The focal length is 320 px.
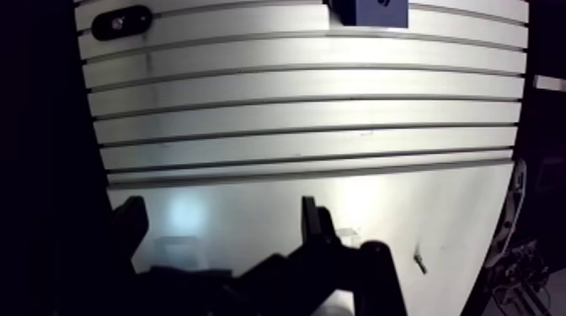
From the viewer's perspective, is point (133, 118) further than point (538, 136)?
No

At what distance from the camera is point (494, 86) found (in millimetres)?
480

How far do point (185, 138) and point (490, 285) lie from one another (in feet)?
7.472

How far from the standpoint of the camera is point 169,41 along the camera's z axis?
0.438m

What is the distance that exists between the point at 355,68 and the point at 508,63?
30.7cm

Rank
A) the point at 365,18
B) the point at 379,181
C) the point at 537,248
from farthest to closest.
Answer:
the point at 537,248
the point at 379,181
the point at 365,18

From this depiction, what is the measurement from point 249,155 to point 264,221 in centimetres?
12.2

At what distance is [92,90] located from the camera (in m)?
0.464

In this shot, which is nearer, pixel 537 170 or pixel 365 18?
pixel 365 18

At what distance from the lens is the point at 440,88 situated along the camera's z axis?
483mm

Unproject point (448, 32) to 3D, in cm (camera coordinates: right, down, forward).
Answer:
(27.5, -21.9, 44.0)

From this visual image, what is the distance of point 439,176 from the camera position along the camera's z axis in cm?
54.0

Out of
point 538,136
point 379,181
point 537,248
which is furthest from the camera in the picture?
point 537,248

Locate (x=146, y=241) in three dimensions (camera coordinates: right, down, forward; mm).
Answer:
(-255, 144, 571)

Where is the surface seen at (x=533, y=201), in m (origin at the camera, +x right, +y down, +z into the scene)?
(1.816, 0.248, 1.772)

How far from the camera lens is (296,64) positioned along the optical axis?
0.464m

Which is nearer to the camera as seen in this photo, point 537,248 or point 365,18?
point 365,18

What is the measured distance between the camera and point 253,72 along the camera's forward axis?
46.6 cm

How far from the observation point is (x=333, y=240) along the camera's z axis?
0.121 m

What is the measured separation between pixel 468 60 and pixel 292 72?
30.6cm

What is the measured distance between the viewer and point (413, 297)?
67.7 cm

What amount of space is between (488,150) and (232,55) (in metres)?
0.505

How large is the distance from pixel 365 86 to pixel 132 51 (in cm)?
37.0
